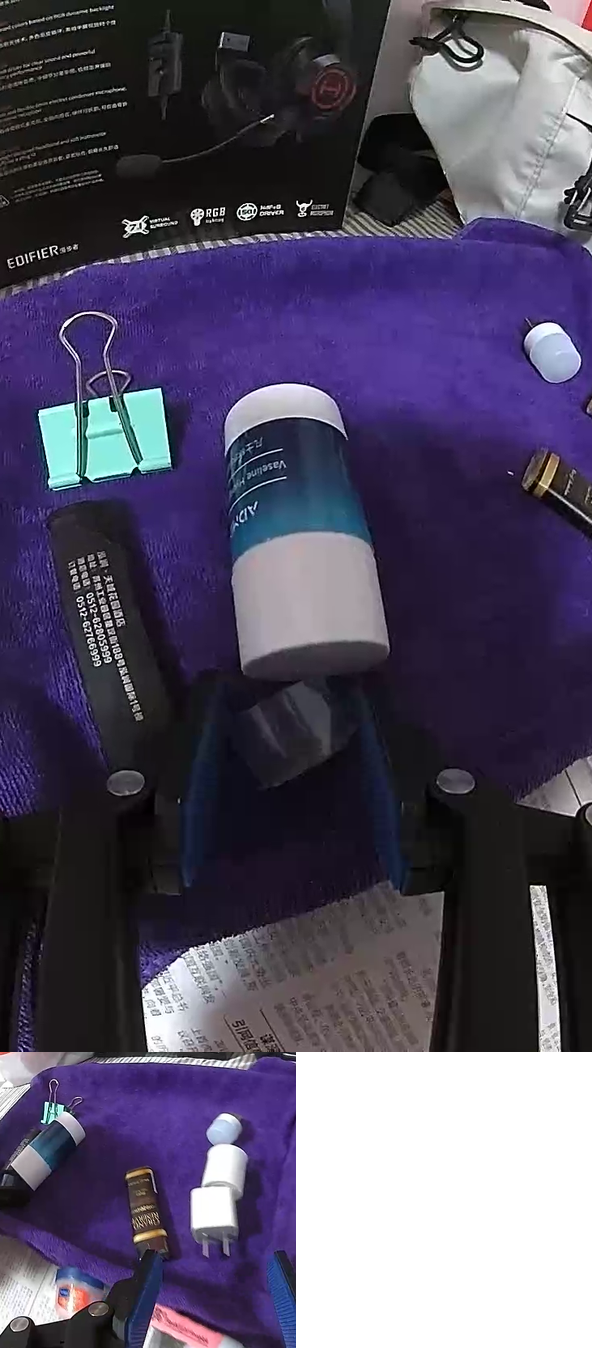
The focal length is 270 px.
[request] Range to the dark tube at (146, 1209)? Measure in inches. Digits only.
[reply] 7.7
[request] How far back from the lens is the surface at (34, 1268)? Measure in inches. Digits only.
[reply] 8.4
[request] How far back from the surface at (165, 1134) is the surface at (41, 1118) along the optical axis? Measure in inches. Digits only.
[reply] 2.8
